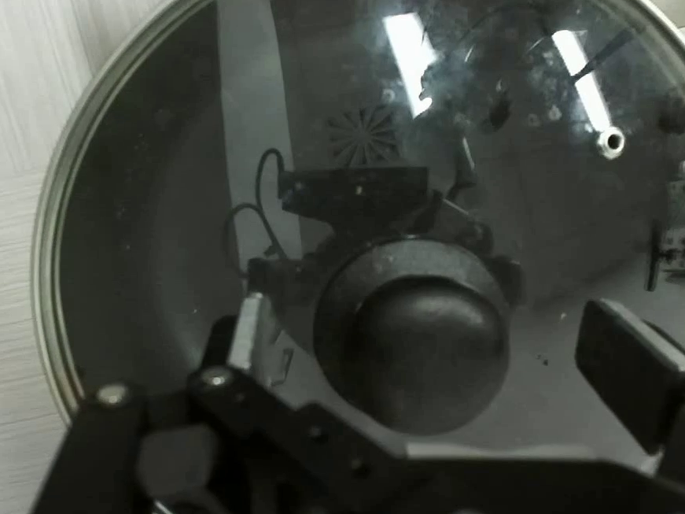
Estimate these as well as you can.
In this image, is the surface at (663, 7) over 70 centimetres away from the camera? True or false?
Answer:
false
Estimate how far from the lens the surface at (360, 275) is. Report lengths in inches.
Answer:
The surface at (360, 275) sits about 6.4 inches away.
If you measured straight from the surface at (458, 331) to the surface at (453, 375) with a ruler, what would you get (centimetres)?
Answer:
Around 1.2 centimetres.
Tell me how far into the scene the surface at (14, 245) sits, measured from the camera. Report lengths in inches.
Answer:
11.9 inches.
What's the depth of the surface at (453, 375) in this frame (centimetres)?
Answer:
I'd say 15.5 centimetres.
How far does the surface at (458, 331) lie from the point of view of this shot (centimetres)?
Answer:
15.4 centimetres or so.
